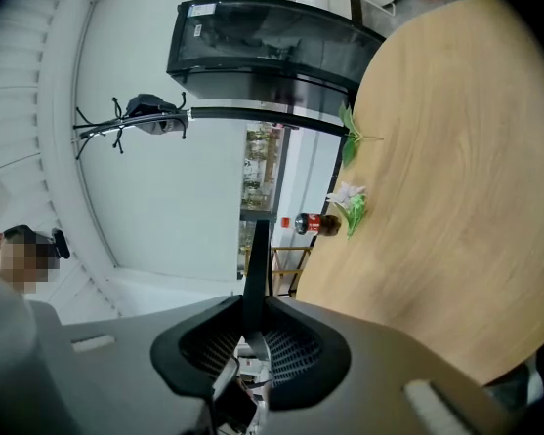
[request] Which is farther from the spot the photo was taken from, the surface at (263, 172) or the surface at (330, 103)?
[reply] The surface at (263, 172)
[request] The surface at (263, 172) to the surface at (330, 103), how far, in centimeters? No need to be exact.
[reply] 72 cm
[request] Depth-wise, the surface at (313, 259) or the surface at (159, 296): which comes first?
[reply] The surface at (313, 259)
